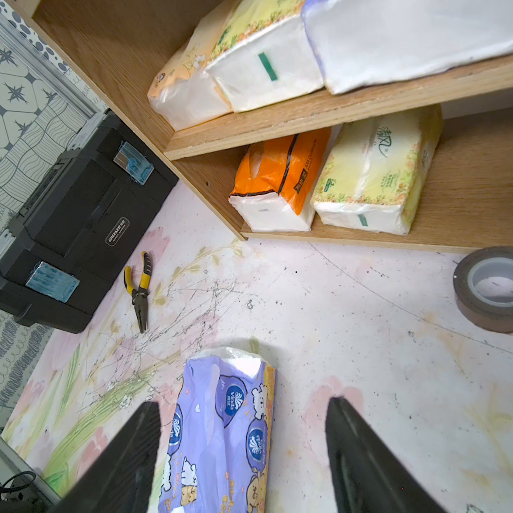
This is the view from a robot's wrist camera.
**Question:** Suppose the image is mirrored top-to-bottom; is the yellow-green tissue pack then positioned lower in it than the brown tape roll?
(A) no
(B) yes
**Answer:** B

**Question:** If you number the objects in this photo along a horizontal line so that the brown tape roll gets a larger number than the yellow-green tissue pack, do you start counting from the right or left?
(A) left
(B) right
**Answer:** A

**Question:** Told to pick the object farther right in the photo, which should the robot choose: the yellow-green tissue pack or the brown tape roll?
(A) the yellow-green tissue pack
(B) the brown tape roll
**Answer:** B

